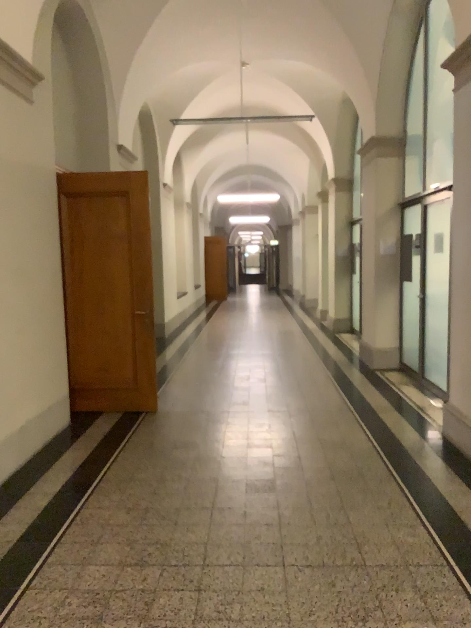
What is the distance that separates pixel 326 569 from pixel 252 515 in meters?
0.63

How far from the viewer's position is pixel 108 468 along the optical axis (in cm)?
382

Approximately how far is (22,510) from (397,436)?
289 cm

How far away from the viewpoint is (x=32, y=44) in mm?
4082

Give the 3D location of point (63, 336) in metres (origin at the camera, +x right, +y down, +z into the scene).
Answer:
(-1.59, 0.22, 4.84)

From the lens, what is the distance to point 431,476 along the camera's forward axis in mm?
3574

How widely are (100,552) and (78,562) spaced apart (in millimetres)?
125

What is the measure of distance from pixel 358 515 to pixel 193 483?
3.61 ft

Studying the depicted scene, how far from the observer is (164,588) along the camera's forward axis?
2443 millimetres

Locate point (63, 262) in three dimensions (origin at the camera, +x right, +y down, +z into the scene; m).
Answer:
(-1.58, -0.45, 4.82)

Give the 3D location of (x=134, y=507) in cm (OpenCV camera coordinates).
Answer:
(-62, 119, 321)

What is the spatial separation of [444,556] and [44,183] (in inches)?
156

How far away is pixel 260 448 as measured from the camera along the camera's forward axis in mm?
4133

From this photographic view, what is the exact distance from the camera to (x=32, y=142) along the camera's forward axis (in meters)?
4.14

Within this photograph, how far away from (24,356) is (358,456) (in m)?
2.63

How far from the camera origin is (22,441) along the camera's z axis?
12.8ft

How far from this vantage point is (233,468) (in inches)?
148

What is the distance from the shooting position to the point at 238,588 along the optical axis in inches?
96.1
